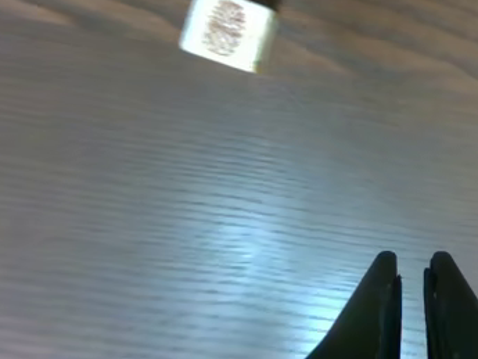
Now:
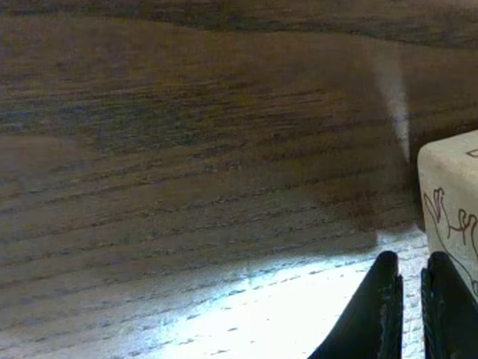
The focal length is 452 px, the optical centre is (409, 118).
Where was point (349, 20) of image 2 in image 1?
out of view
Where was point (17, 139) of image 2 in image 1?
out of view
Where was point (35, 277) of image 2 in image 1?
out of view
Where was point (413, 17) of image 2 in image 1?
out of view
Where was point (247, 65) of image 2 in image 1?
out of view
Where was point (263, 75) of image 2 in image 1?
out of view
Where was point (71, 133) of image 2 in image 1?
out of view
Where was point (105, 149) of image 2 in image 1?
out of view
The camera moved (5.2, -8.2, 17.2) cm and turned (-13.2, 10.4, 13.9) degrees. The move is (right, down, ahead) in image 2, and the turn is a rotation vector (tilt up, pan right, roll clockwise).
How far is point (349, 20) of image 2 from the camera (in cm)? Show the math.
In image 1: out of view, so can't triangulate
Estimated depth ≈ 8.7 cm
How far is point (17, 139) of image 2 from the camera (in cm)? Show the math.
In image 1: out of view, so can't triangulate
Estimated depth ≈ 7.1 cm
